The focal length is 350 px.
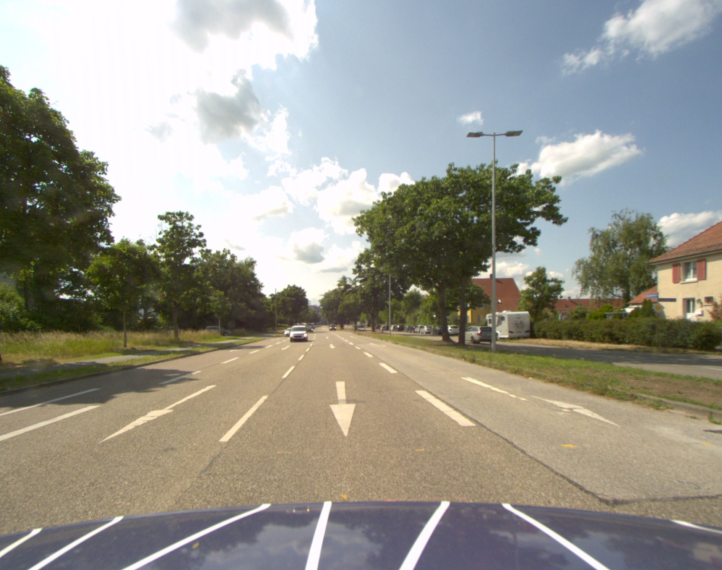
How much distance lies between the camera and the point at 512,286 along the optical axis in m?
75.3

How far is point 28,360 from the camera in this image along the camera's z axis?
49.4 feet

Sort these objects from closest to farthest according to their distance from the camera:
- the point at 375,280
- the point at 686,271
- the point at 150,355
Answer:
the point at 150,355 < the point at 686,271 < the point at 375,280

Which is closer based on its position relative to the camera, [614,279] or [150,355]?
[150,355]

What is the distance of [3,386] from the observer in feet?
29.6

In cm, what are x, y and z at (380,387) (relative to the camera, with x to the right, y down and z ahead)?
(47, 279, 925)

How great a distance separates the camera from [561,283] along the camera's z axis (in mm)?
35367

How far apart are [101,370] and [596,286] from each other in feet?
157

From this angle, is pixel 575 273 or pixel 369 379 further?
pixel 575 273

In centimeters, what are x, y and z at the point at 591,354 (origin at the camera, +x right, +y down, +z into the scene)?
(1222, 385, 1970)

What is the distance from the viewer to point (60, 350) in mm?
16525

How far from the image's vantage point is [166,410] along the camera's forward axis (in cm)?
683

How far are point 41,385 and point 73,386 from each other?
817 mm

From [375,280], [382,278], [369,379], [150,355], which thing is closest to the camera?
[369,379]

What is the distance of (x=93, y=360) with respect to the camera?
632 inches

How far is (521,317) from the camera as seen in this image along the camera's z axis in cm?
3490

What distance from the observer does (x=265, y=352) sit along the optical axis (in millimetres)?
22370

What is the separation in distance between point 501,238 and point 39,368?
22033 millimetres

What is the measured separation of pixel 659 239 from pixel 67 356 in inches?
2127

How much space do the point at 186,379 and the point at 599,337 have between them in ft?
88.9

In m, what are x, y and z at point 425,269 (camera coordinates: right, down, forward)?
(3.62, -0.80, 21.28)

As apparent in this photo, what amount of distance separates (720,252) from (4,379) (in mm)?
39422

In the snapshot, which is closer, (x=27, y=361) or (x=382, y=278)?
(x=27, y=361)
